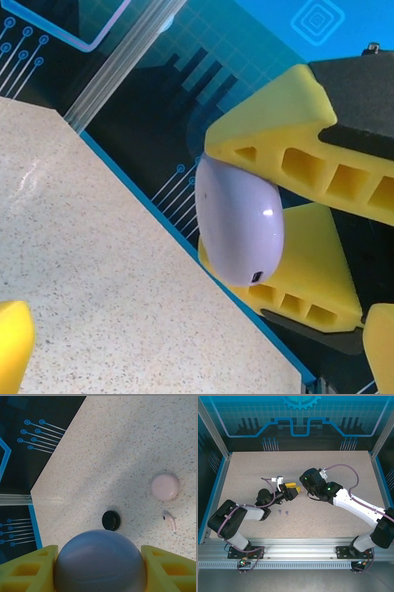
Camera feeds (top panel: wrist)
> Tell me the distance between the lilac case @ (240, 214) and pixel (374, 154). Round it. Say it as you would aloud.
four centimetres
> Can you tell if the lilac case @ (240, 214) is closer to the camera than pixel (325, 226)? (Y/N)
Y
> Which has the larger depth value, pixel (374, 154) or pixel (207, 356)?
pixel (207, 356)
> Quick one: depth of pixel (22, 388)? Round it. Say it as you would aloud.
twenty-eight centimetres
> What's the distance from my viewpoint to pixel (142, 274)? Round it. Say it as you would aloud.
fifty-two centimetres
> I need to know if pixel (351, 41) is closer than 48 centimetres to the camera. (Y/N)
N
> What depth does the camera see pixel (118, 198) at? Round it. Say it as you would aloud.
sixty-five centimetres
